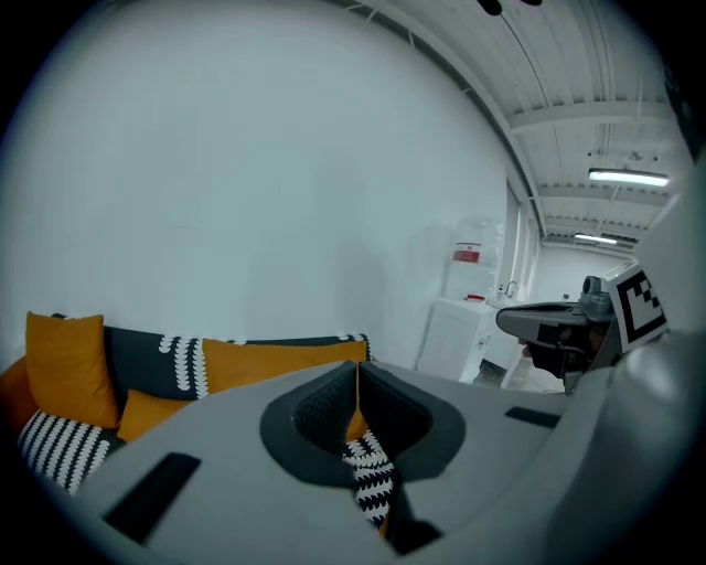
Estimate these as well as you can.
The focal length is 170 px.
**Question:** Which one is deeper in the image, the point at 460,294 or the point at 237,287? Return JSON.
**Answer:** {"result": "point at 460,294"}

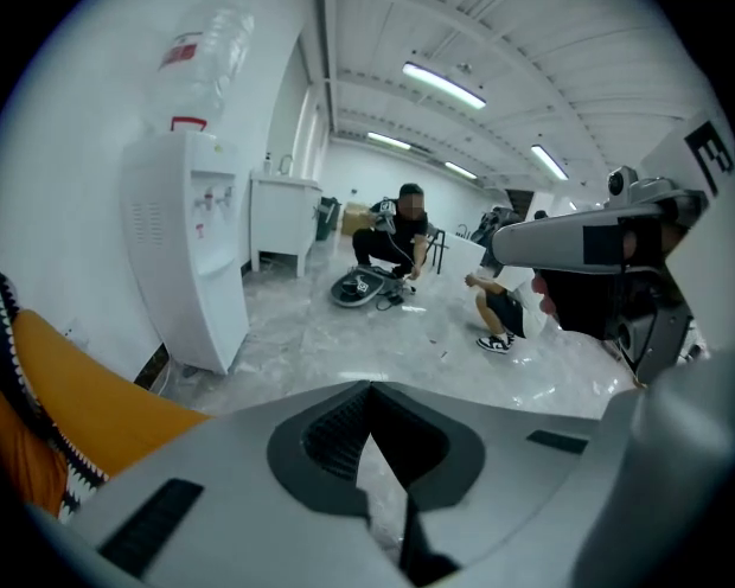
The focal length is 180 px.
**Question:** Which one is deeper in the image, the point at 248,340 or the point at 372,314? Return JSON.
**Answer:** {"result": "point at 372,314"}

